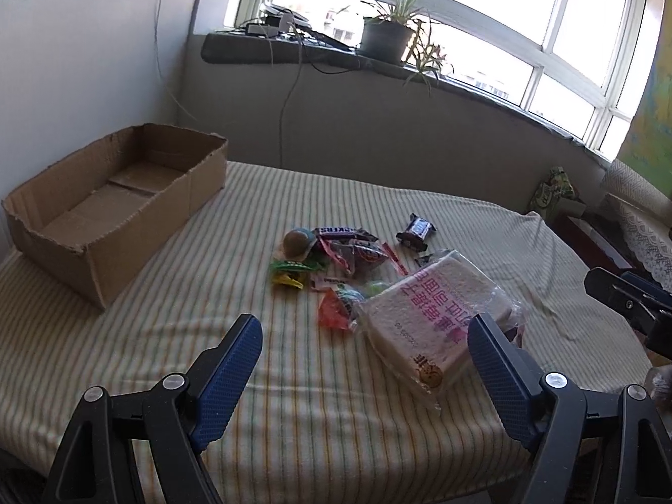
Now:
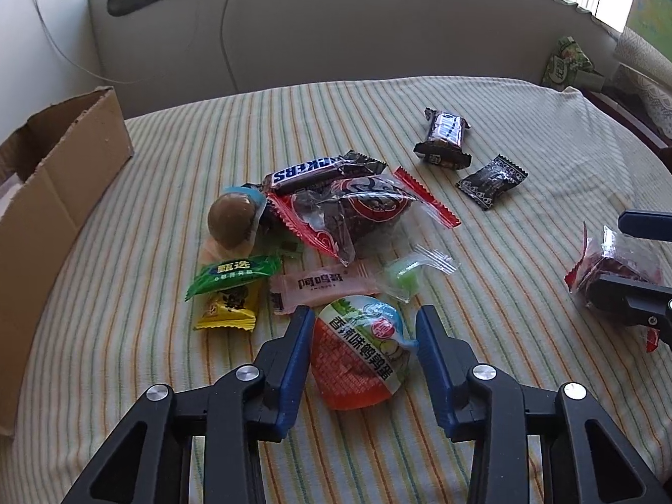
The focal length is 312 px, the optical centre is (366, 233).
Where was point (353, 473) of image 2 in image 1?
[332, 356]
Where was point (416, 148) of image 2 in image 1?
[397, 235]
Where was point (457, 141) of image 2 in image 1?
[422, 236]
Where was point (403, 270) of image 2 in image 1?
[374, 284]
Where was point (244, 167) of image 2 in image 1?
[300, 219]
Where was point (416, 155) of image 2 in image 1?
[396, 239]
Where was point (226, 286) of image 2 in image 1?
[290, 269]
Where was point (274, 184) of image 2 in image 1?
[320, 233]
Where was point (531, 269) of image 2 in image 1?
hidden
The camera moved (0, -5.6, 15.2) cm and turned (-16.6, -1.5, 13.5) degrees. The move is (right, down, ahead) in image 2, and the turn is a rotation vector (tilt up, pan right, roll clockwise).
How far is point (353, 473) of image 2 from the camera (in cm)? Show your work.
In image 1: (332, 356)
Lens distortion: too large to triangulate
Estimated depth ≈ 8.6 cm
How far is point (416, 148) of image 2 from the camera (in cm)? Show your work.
In image 1: (397, 235)
Lens distortion: small
Without the rotation = (397, 235) rotated by (16.6, 1.5, -13.5) degrees = (395, 134)
Parallax in x = 395 − 416 = -21 px
Pixels from centre = 395 − 366 = 29 px
Depth = (focal length × move right − pixels from centre × move ahead) / parallax = (312 × 0 − 29 × 15.2) / (-21) = (0 − 440.8) / (-21) = -440.8 / (-21) = 21.0 cm
